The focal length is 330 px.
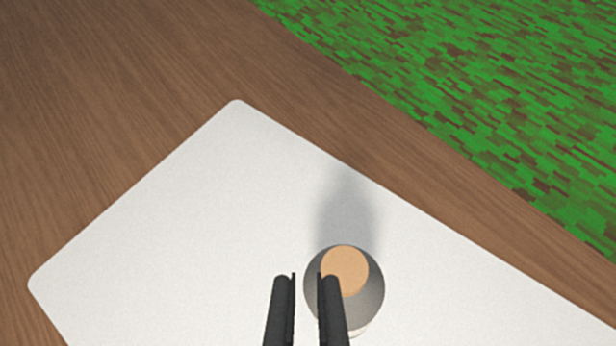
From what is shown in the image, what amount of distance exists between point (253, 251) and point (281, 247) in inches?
1.28

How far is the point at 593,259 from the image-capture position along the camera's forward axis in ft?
1.14

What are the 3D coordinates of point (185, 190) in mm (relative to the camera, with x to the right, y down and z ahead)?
(-159, 23, 428)

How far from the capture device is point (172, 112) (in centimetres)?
50.3

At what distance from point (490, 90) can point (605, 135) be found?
447mm

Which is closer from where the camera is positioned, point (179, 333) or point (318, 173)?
point (179, 333)

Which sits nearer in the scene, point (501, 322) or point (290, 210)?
point (501, 322)

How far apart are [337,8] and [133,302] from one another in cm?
183.5

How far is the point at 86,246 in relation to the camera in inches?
15.74

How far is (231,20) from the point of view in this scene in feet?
2.00

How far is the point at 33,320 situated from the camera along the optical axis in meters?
0.36

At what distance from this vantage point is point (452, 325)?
1.066 feet

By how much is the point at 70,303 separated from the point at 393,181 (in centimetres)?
39.7

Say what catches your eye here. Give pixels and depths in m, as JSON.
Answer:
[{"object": "bottle", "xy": [350, 284], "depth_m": 0.204}]

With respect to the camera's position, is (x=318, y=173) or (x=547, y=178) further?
(x=547, y=178)

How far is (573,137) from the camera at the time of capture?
1284 mm

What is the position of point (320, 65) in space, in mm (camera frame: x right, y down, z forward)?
(19, -172, 529)

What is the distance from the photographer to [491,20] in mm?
1667
